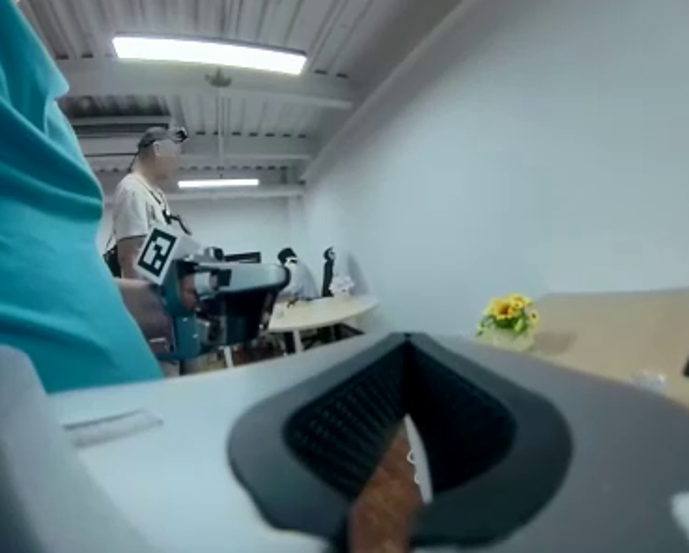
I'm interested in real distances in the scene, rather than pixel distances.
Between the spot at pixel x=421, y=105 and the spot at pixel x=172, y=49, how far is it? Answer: 65.8 inches.
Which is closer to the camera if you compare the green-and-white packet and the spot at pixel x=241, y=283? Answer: Not in view.
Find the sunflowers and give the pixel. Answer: x=510, y=318
